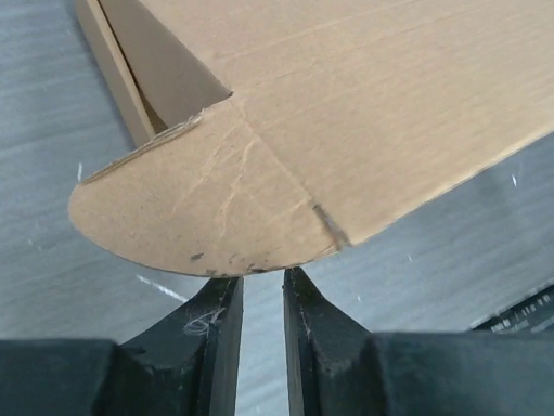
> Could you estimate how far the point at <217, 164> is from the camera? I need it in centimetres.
I'd estimate 11.5 centimetres.
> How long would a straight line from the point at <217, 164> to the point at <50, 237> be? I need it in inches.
roughly 7.1 inches
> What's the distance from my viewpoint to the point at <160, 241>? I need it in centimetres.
10.2 centimetres, roughly.
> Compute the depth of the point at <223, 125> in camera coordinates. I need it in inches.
Around 4.8 inches.
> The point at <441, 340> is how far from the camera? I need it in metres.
Its depth is about 0.036 metres.
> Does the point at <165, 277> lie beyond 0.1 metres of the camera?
Yes.
